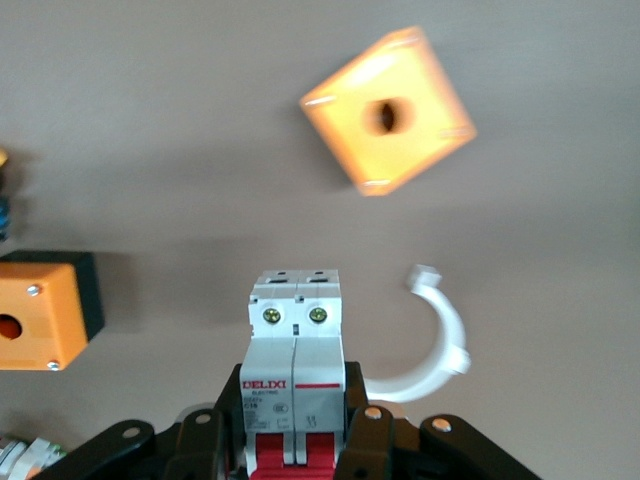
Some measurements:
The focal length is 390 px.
circuit breaker pixel:
x=295, y=344
